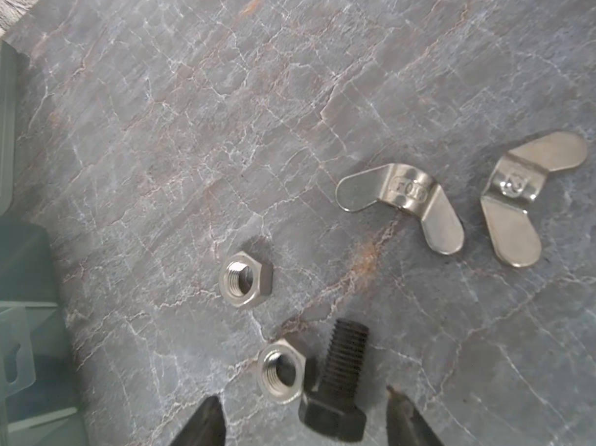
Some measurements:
In the image, is the nut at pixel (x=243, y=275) up or down from the black screw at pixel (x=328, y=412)?
[a] down [b] up
=> b
Would the nut be narrow enough for fingers opened to 1 cm?
[a] Yes [b] No
=> b
